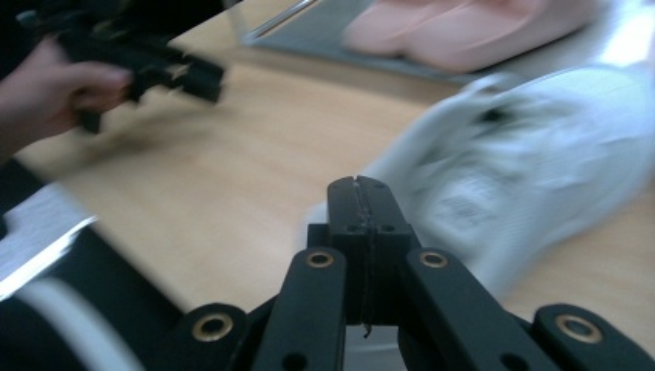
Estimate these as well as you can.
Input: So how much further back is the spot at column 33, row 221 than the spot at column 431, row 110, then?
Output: Approximately 0.147m
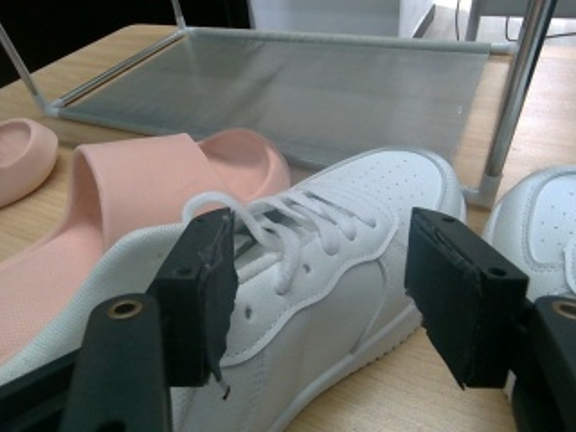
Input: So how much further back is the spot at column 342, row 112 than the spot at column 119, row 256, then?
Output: Approximately 0.242m
